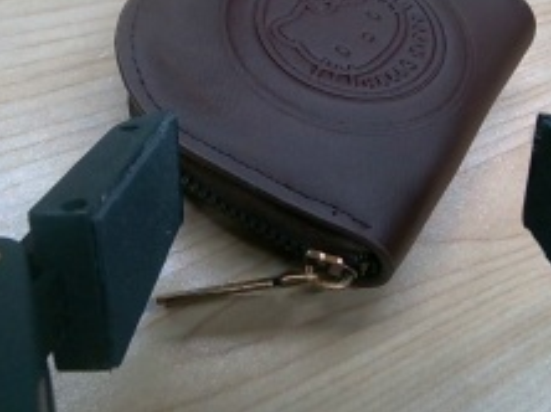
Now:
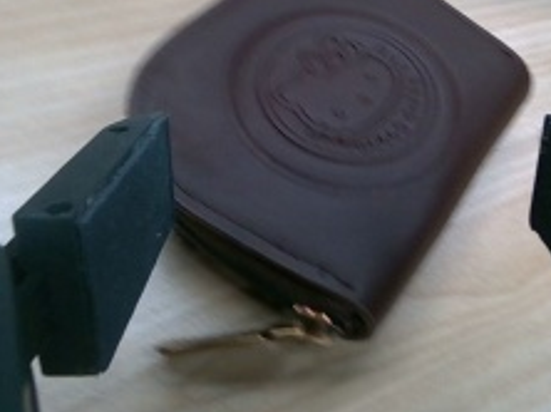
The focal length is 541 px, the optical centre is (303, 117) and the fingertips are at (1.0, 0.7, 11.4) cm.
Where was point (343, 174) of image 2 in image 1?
[352, 112]
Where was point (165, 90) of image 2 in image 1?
[157, 29]
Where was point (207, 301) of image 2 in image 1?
[212, 247]
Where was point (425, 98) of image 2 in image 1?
[432, 37]
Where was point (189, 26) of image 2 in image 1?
out of view
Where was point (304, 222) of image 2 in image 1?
[314, 160]
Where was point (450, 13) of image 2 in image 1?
out of view
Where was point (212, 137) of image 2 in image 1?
[210, 74]
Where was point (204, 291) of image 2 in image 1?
[209, 237]
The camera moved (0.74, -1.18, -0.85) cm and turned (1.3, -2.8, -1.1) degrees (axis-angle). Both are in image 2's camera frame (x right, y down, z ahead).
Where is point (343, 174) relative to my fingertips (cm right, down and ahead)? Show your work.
Match in image 1: (352, 112)
Lens distortion: small
Without the rotation = (352, 112) rotated by (-1.3, 2.8, 1.1) degrees = (379, 125)
Parallax in y = 125 - 174 = -49 px
Pixels from centre = 125 - 117 = 8 px
Depth = (focal length * move down - pixels from centre * move ahead) / parallax = (541 * (-1.18) - 8 * (-0.85)) / (-49) = (-638.38 - (-6.8)) / (-49) = -631.58 / (-49) = 12.9 cm
Right of the camera = (x - centre x) * depth / focal length = (343 - 303) * 12.9 / 541 = 1.0 cm
Down from the camera = (y - centre y) * depth / focal length = (174 - 117) * 12.9 / 541 = 1.4 cm
Offset = (right, down, depth) - fingertips = (1.0, 1.4, 12.9) - (1.0, 0.7, 11.4) = (0.0, 0.7, 1.5) cm
If I closed now, would that point be between the fingertips? maybe
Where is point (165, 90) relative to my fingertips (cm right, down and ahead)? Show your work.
Match in image 1: (157, 29)
Lens distortion: small
Without the rotation = (157, 29) rotated by (-1.3, 2.8, 1.1) degrees = (187, 40)
Parallax in y = 40 - 90 = -50 px
Pixels from centre = 40 - 117 = -77 px
Depth = (focal length * move down - pixels from centre * move ahead) / parallax = (541 * (-1.18) - (-77) * (-0.85)) / (-50) = (-638.38 - 65.45) / (-50) = -703.83 / (-50) = 14.1 cm
Right of the camera = (x - centre x) * depth / focal length = (165 - 303) * 14.1 / 541 = -3.6 cm
Down from the camera = (y - centre y) * depth / focal length = (90 - 117) * 14.1 / 541 = -0.7 cm
Offset = (right, down, depth) - fingertips = (-3.6, -0.7, 14.1) - (1.0, 0.7, 11.4) = (-4.6, -1.4, 2.7) cm
If I closed now, would that point be between the fingertips? no
